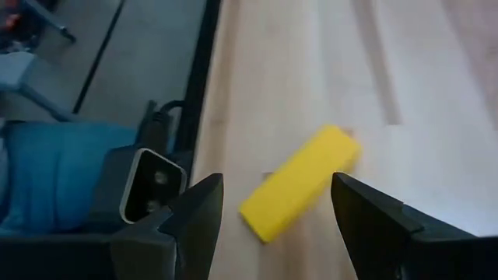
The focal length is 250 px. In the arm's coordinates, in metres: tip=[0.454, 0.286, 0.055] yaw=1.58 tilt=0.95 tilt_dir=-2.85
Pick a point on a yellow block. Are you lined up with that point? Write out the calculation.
Yellow block: pixel (291, 189)
Spot straight below the gripper: (295, 206)
Gap right in the image ≈ -0.001 m
Gap up in the image ≈ 0.010 m
Image right, in the arm's axes = (cos(yaw), sin(yaw)) = (cos(1.58), sin(1.58)) = (-0.009, 1.000)
Image up, in the arm's axes = (-sin(yaw), cos(yaw)) = (-1.000, -0.009)
Move = gap right × image right + gap up × image up = -0.001 × (-0.009, 1.000) + 0.010 × (-1.000, -0.009) = (-0.010, -0.001) m
New position = tip + move = (0.454, 0.286) + (-0.010, -0.001) = (0.444, 0.285) m
Distance to move = √((-0.010)² + (-0.001)²) = 0.010 m
Lined up (within 0.02 m)? 0.010 < 0.02, so yes
